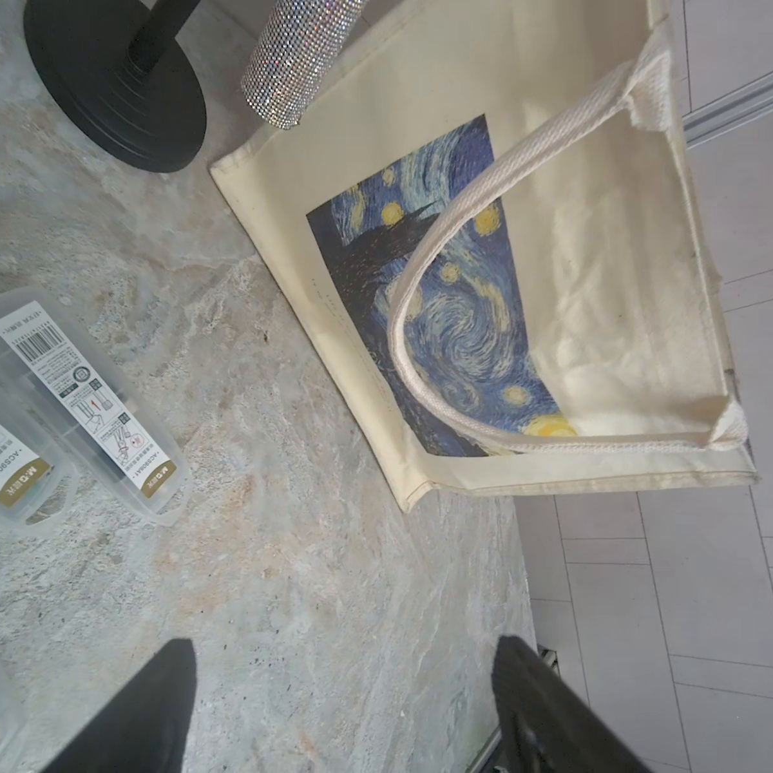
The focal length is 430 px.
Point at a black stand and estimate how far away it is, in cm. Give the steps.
Location: (115, 71)
Opposite edges: (46, 85), (199, 85)
Size in pixels = 199 − 46 = 153 px
Actual size ≈ 10.2 cm
Distance from the camera = focal length × actual size ÷ size in pixels = 430 × 10.2 ÷ 153 = 28.7 cm
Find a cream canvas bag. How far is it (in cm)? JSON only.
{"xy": [467, 213], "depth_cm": 21.7}
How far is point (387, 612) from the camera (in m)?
0.413
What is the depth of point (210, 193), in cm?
33.1
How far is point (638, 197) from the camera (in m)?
0.199
